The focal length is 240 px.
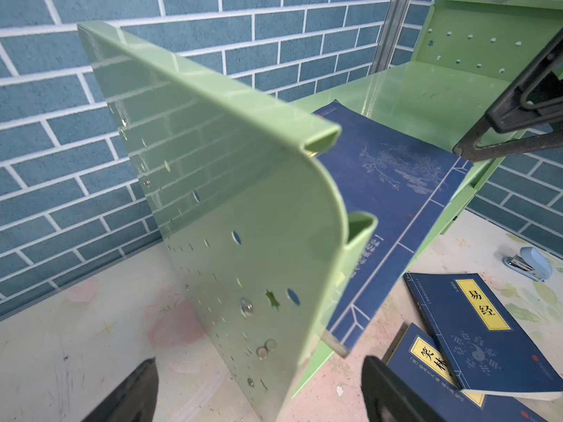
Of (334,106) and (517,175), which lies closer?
(334,106)

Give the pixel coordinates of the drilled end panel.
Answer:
(222, 219)

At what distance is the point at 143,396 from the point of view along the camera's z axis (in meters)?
0.070

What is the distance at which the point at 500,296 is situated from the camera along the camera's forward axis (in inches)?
18.47

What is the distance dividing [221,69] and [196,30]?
0.064 m

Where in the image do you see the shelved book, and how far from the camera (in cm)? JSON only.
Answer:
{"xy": [386, 204], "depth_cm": 15.7}

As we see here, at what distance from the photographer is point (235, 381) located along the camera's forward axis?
0.314 metres

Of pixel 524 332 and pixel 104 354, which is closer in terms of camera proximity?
pixel 104 354

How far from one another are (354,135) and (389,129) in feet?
0.113

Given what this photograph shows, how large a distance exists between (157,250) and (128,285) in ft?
0.271

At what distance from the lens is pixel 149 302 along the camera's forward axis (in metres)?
0.386

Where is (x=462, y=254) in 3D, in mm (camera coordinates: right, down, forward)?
(377, 88, 534)

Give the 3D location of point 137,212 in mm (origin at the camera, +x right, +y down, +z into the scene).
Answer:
(-285, 4, 439)

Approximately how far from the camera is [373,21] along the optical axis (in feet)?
2.083

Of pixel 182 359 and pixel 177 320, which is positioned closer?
pixel 182 359

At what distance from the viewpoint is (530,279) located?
504 mm

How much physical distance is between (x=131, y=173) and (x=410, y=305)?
0.541 m

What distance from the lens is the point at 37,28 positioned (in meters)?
0.255

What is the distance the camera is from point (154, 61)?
0.080 m
